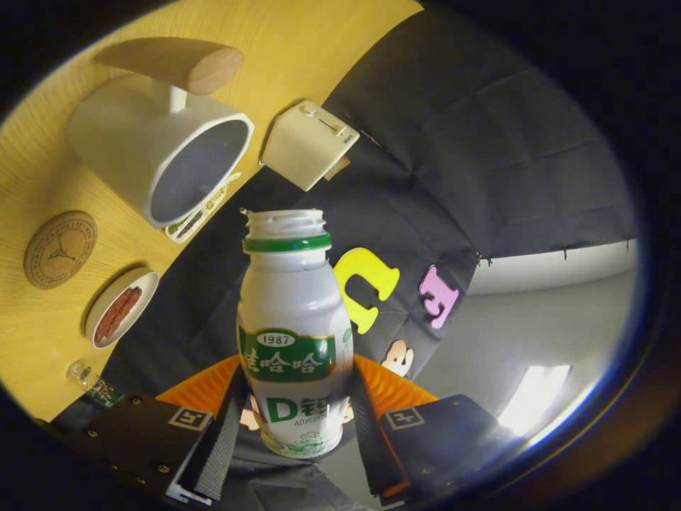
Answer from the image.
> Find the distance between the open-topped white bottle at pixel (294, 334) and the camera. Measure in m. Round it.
It's roughly 0.08 meters from the lens.
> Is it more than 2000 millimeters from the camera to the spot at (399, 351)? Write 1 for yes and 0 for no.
0
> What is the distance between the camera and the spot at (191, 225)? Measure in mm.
420 millimeters, roughly.
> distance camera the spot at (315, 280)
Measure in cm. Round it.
It's about 9 centimeters away.
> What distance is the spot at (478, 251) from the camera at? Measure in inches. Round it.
Roughly 59 inches from the viewpoint.
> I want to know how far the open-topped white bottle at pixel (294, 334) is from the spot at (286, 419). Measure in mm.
Approximately 62 millimeters.
